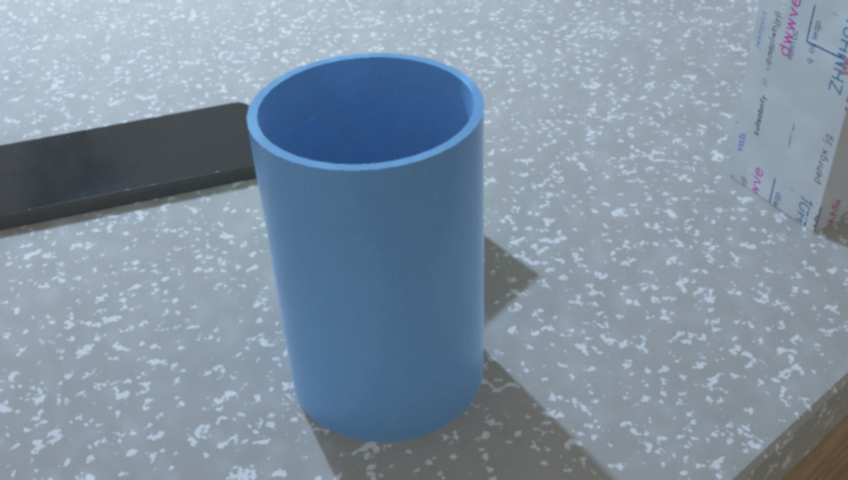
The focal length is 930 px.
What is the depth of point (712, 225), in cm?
41.2
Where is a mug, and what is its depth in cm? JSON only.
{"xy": [376, 238], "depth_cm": 26.7}
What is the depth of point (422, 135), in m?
0.321
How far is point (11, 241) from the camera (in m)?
0.422
